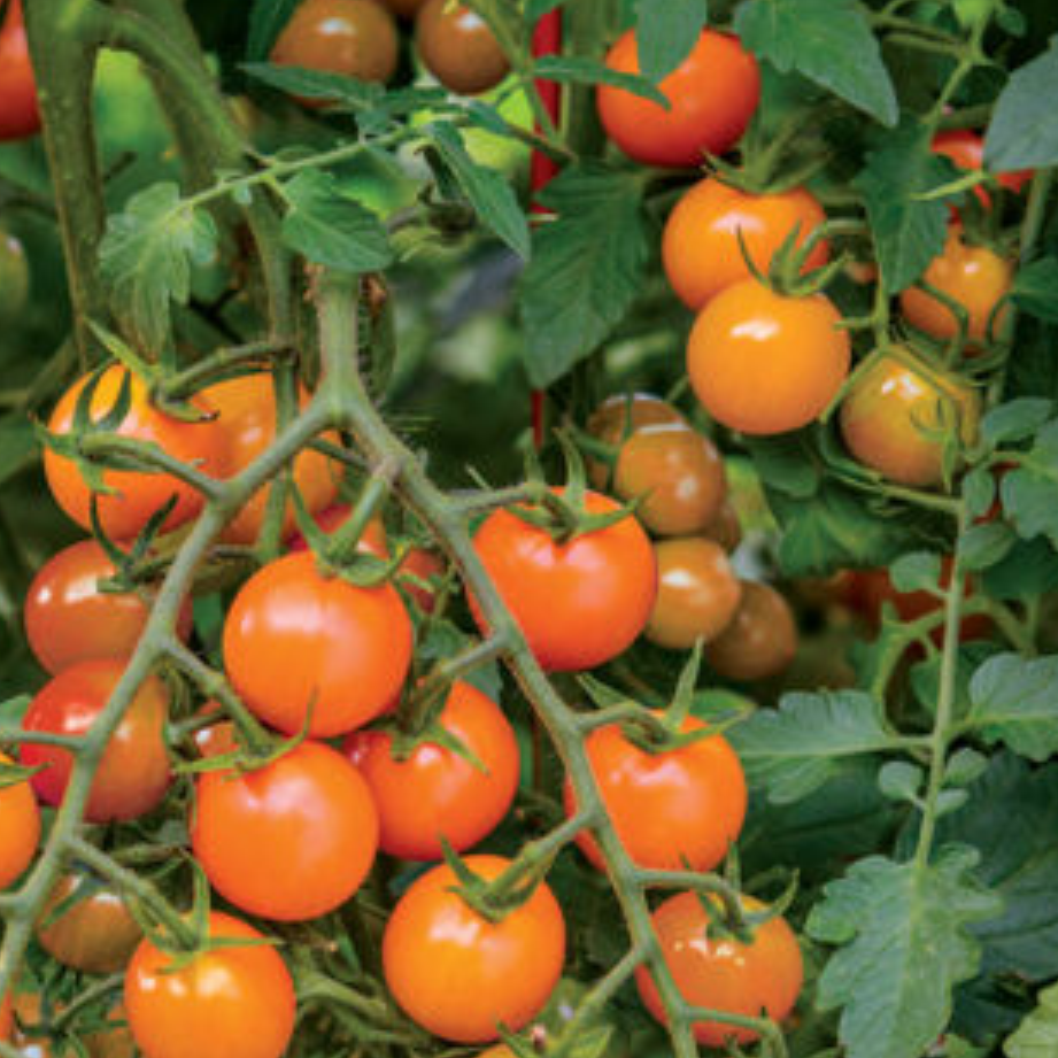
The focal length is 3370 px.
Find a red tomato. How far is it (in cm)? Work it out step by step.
Location: (687, 101)
Edges: (604, 125), (759, 77)
Apparent size = sqrt((759 - 604)^2 + (125 - 77)^2) = 162 px
True size: about 2.7 cm
Distance from the camera = focal length * true size / apparent size = 3370 * 2.7 / 162 = 56.2 cm
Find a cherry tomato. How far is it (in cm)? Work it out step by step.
Location: (284, 832)
Edges: (194, 815), (373, 846)
Apparent size = sqrt((373 - 194)^2 + (846 - 815)^2) = 182 px
True size: about 2.5 cm
Distance from the camera = focal length * true size / apparent size = 3370 * 2.5 / 182 = 46.3 cm
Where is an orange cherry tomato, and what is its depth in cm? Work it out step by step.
Location: (470, 956)
Edges: (384, 949), (563, 963)
Apparent size = sqrt((563 - 384)^2 + (963 - 949)^2) = 180 px
True size: about 2.5 cm
Distance from the camera = focal length * true size / apparent size = 3370 * 2.5 / 180 = 46.8 cm
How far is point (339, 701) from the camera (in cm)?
46.8
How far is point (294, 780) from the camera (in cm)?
46.5
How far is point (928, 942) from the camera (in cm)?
49.8
